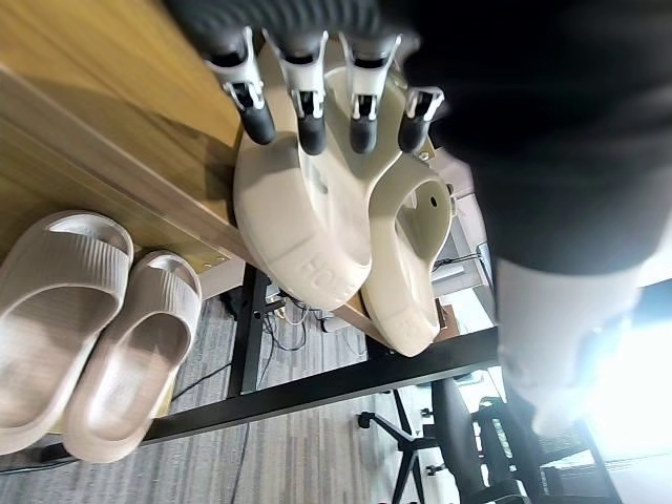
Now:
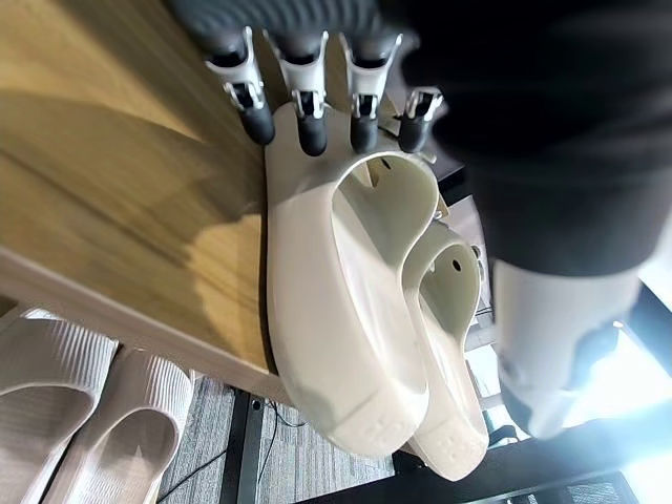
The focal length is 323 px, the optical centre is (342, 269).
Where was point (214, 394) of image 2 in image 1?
[216, 317]
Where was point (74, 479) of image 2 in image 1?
[104, 365]
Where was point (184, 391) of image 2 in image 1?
[193, 301]
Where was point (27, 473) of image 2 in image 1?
[66, 357]
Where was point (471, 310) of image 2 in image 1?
[442, 240]
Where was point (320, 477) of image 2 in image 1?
hidden
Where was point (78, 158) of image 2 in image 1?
[134, 82]
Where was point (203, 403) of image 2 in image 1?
[206, 325]
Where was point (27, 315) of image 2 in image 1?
[52, 228]
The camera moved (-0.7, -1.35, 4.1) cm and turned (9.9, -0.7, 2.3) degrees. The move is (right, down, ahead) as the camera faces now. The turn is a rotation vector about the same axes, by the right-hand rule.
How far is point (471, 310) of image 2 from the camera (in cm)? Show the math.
Same point in image 1: (442, 240)
Lens distortion: small
With the camera's turn undone = (442, 240) rotated by (-9.9, 0.7, -2.3) degrees = (446, 292)
Disparity in x = 446 − 471 = -25 px
Pixels from centre = 446 − 342 = 104 px
Depth = (focal length × move right − pixels from centre × move ahead) ÷ disparity = (323 × (-0.7) − 104 × 4.1) ÷ (-25) = (-226.1 − 426.4) ÷ (-25) = -652.5 ÷ (-25) = 26.1 cm
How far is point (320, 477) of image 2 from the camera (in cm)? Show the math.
Same point in image 1: hidden, so can't triangulate
Estimated depth ≈ 95.1 cm
